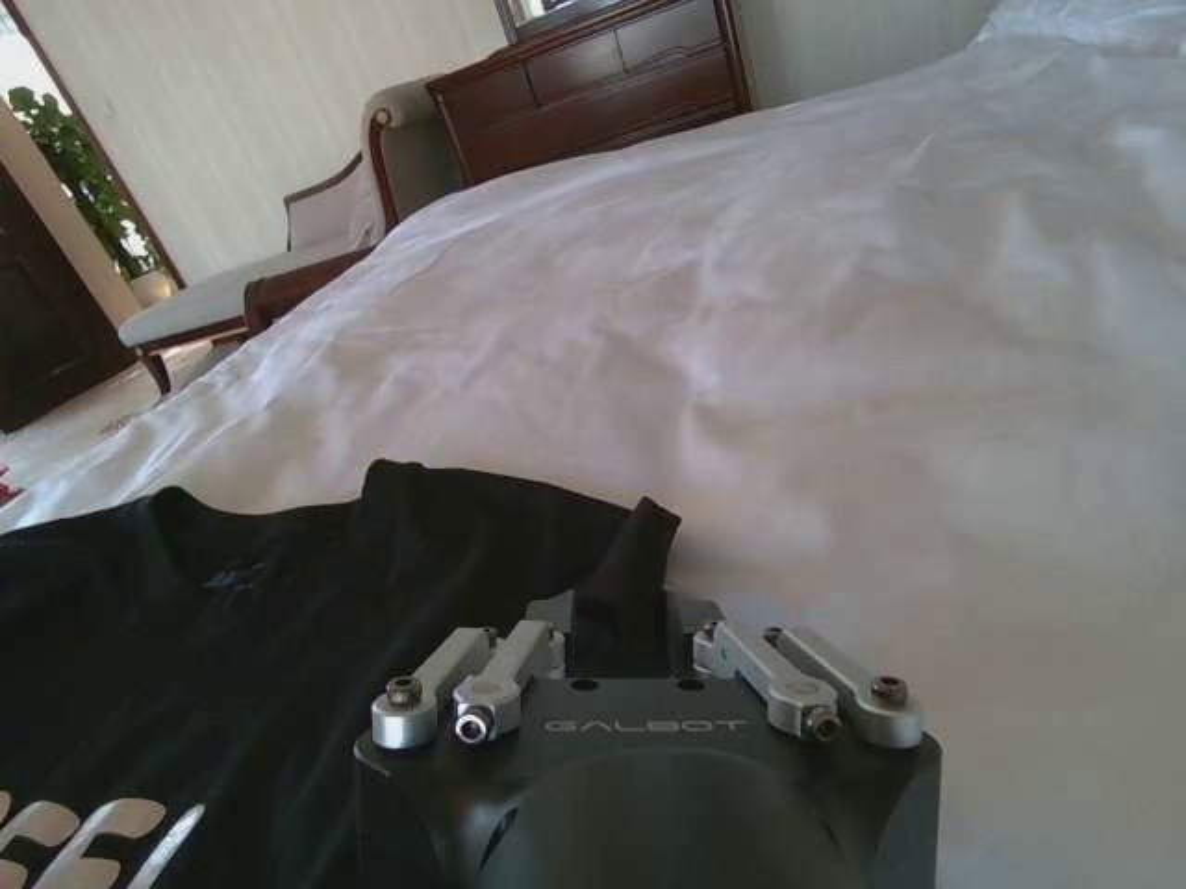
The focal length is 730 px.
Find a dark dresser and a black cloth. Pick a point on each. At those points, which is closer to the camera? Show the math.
Dark dresser: pixel (636, 69), depth ≈ 255.3 cm
Black cloth: pixel (199, 656), depth ≈ 34.9 cm
Depths: 34.9 < 255.3
Closer to the camera: black cloth
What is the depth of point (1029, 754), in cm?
19.2
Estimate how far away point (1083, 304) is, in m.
0.355
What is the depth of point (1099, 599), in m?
0.226
